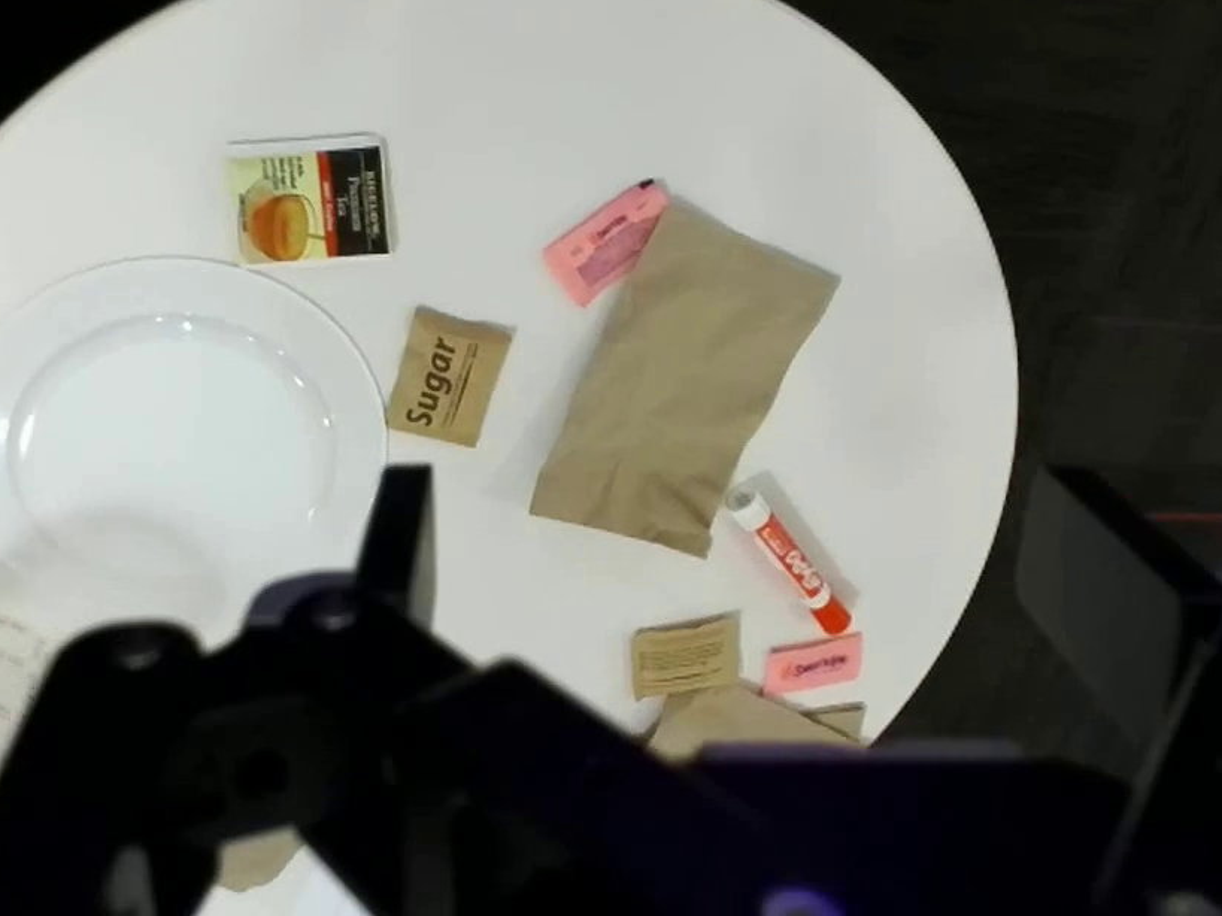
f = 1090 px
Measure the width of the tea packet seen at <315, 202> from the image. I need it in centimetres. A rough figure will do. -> 6 cm wide.
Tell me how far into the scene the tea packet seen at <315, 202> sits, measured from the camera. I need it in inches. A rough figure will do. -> About 18 in.
